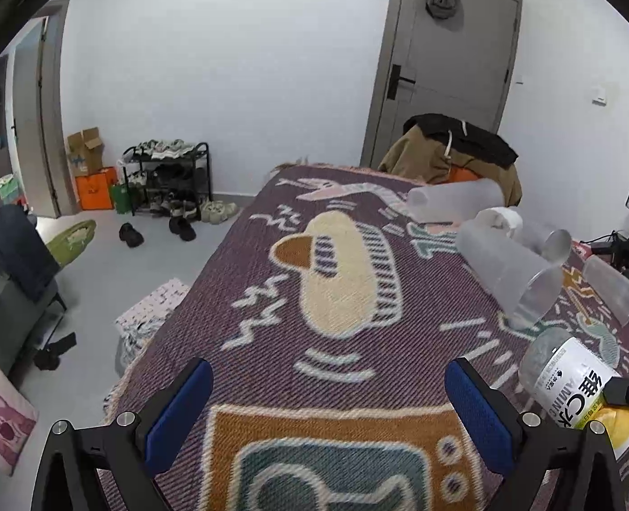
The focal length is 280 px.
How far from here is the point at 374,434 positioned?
0.150 metres

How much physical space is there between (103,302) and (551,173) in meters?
2.330

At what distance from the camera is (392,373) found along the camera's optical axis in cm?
19.2

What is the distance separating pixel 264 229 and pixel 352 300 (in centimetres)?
14.9

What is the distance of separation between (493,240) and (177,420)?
0.343 metres

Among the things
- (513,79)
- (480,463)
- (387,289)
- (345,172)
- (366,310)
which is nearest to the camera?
(480,463)

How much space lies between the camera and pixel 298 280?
27.1 centimetres

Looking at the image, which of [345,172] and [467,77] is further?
[467,77]

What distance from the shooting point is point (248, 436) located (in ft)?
0.468

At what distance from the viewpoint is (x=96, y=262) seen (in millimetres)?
1305

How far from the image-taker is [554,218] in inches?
37.23

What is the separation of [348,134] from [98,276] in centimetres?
170.6

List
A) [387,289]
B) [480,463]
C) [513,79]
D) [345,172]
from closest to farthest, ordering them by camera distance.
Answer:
[480,463] < [387,289] < [345,172] < [513,79]

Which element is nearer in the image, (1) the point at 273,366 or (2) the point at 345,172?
(1) the point at 273,366

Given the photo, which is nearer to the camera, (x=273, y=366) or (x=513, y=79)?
(x=273, y=366)

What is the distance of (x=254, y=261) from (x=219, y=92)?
65.99 inches

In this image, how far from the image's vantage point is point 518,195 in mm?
902

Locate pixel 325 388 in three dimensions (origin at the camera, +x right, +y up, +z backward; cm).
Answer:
(0.7, -9.3, -17.8)

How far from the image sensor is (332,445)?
14.3 cm

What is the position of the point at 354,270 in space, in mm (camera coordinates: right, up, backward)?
(42, -15, -293)

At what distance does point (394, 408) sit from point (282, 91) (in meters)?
1.733

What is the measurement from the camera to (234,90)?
57.75 inches

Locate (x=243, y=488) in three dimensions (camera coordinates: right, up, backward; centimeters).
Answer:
(-4.4, -13.3, -11.4)
